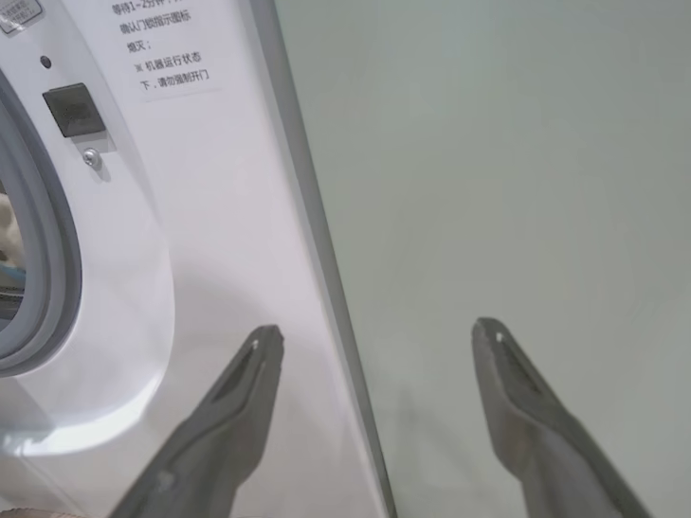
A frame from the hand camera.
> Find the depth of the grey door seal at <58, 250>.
27.1 cm
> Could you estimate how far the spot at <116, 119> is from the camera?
21.9 cm
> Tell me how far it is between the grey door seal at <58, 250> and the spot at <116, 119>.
9.7 cm
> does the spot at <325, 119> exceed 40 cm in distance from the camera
nope
